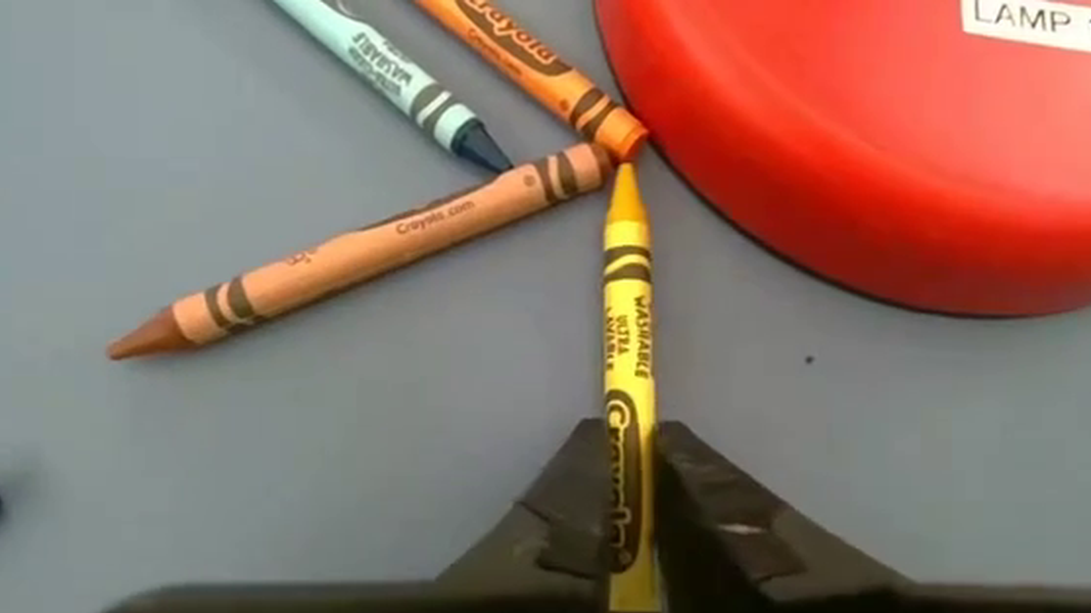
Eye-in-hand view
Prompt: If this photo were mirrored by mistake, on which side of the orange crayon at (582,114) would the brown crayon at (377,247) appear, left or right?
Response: right

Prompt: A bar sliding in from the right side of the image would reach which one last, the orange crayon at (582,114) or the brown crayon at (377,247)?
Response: the brown crayon

